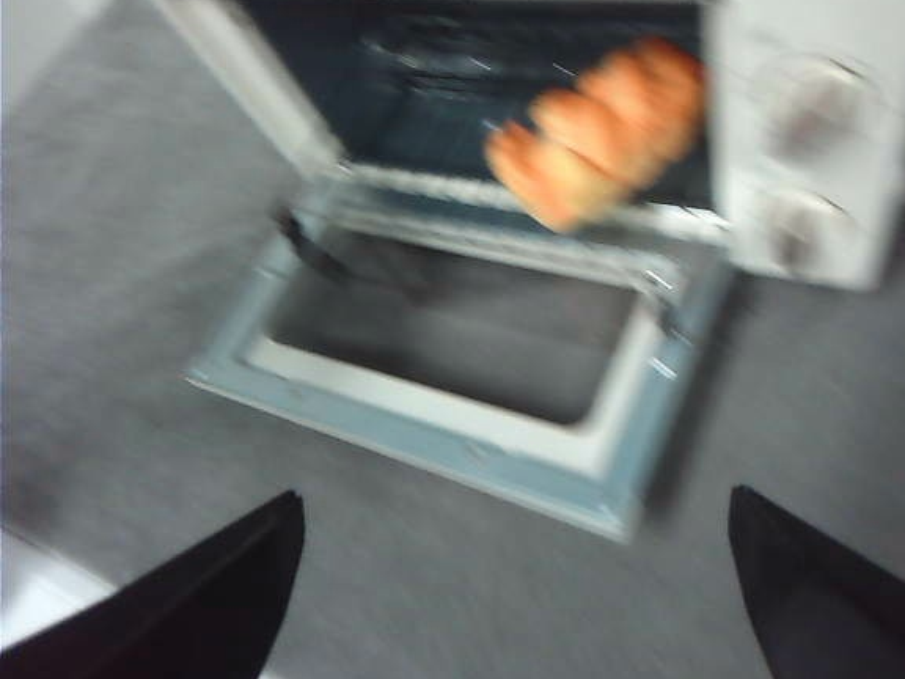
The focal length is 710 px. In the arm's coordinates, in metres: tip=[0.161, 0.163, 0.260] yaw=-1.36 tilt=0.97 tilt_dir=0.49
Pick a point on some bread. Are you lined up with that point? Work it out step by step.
Bread: at (605, 124)
Spot straight below the gripper: (714, 677)
Gap right in the image ≈ -0.001 m
Gap up in the image ≈ 0.214 m
Image right, in the arm's axes = (cos(yaw), sin(yaw)) = (cos(-1.36), sin(-1.36)) = (0.209, -0.978)
Image up, in the arm's axes = (-sin(yaw), cos(yaw)) = (0.978, 0.209)
Move = gap right · image right + gap up · image up = -0.001 · (0.209, -0.978) + 0.214 · (0.978, 0.209) = (0.209, 0.046) m
Target = tip + move = (0.161, 0.163) + (0.209, 0.046) = (0.370, 0.209) m
Length of the move = √(0.209² + 0.046²) = 0.214 m
Lined up (within 0.02 m)? 0.214 ≥ 0.02, so no
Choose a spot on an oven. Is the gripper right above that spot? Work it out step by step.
Oven: at (833, 110)
Spot straight below the gripper: (714, 677)
Gap right in the image ≈ 0.086 m
Gap up in the image ≈ 0.171 m
Image right, in the arm's axes = (cos(yaw), sin(yaw)) = (cos(-1.36), sin(-1.36)) = (0.209, -0.978)
Image up, in the arm's axes = (-sin(yaw), cos(yaw)) = (0.978, 0.209)
Move = gap right · image right + gap up · image up = 0.086 · (0.209, -0.978) + 0.171 · (0.978, 0.209) = (0.185, -0.048) m
Target = tip + move = (0.161, 0.163) + (0.185, -0.048) = (0.346, 0.115) m
Length of the move = √(0.185² + (-0.048)²) = 0.191 m
Lined up (within 0.02 m)? 0.191 ≥ 0.02, so no
